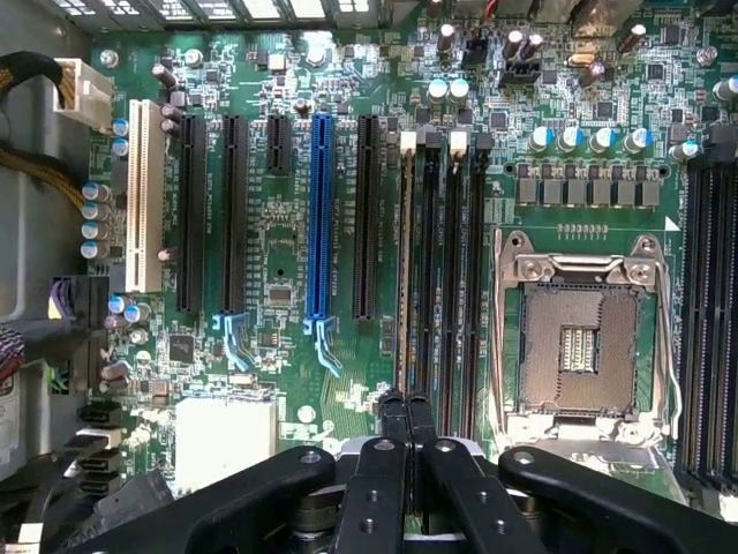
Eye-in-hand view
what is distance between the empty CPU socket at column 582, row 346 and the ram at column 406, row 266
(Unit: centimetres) 8.5 centimetres.
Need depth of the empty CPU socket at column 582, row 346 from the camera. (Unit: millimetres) 199 millimetres.
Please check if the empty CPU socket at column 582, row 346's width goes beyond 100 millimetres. No.
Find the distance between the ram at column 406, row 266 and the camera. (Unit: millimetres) 202 millimetres.
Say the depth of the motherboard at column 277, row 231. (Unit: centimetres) 21.1 centimetres.
